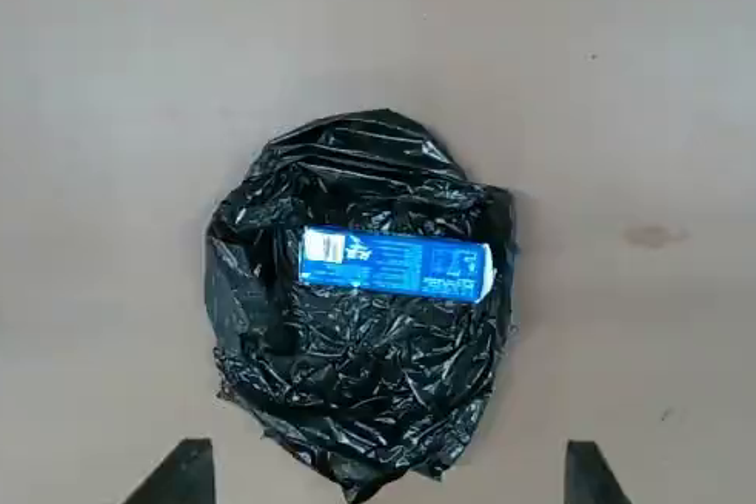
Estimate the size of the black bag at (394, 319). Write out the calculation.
Actual span ≈ 33.2 cm
Opposite edges: (231, 189), (491, 397)
Span in the image = √((491 - 231)² + (397 - 189)²) = 333 px
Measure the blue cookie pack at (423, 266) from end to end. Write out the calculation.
Actual span ≈ 18.7 cm
Opposite edges: (299, 253), (494, 275)
Span in the image = √((494 - 299)² + (275 - 253)²) = 196 px
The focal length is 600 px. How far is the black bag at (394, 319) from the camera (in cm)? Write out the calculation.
Distance from the camera = focal length × actual span / span in the image = 600 × 33.2 / 333 = 59.8 cm
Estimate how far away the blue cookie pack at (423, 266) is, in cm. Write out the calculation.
Distance from the camera = focal length × actual span / span in the image = 600 × 18.7 / 196 = 57.2 cm
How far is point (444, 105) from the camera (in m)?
0.61
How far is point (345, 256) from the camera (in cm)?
56.9
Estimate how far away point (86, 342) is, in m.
0.66
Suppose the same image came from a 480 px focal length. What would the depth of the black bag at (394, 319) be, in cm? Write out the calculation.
Distance from the camera = focal length × actual span / span in the image = 480 × 33.2 / 333 = 47.9 cm
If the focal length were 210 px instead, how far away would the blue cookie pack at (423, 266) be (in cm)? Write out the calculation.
Distance from the camera = focal length × actual span / span in the image = 210 × 18.7 / 196 = 20.0 cm
